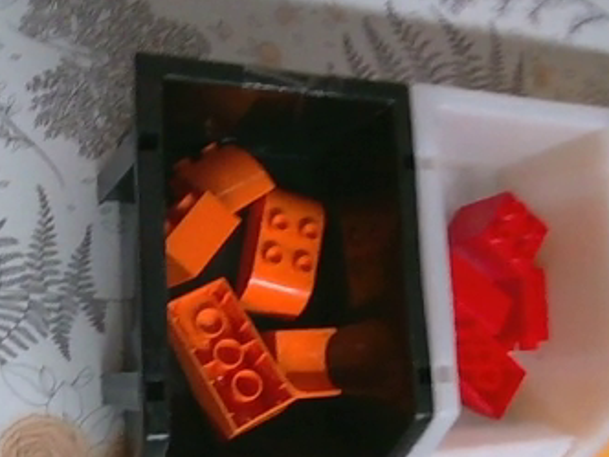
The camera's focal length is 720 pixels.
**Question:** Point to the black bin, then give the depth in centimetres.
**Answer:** (155, 309), 24.6 cm

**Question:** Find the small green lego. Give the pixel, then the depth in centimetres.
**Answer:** There isn't a small green lego in this view.

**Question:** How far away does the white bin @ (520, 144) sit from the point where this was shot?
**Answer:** About 37.8 cm

